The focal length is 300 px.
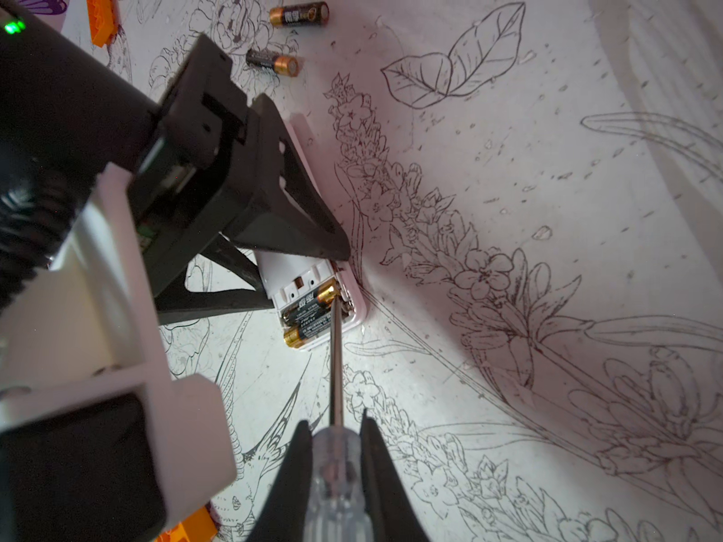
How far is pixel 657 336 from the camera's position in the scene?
117 mm

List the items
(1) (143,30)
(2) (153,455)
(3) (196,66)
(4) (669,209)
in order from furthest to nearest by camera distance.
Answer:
(1) (143,30) > (4) (669,209) > (3) (196,66) > (2) (153,455)

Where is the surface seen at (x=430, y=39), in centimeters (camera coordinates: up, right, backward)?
(10.9, 3.4, -15.4)

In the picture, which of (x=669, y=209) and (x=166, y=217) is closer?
(x=166, y=217)

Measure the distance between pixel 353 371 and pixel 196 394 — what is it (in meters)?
0.101

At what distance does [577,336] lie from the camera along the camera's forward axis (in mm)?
127

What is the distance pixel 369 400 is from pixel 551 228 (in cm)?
11.4

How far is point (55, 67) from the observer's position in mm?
78

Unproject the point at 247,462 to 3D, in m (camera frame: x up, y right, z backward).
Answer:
(-0.122, -0.078, -0.205)

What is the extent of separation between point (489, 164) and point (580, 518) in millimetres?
135

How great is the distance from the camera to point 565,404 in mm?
128

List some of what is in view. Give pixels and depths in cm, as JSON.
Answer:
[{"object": "screwdriver", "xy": [332, 469], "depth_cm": 7.3}]

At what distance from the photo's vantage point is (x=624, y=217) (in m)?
0.121

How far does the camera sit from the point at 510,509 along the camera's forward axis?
5.35 inches

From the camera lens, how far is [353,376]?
0.170 metres

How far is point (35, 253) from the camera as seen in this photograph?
6.2 centimetres

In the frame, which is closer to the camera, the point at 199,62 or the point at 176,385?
the point at 176,385

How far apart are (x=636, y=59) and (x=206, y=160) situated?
0.155 meters
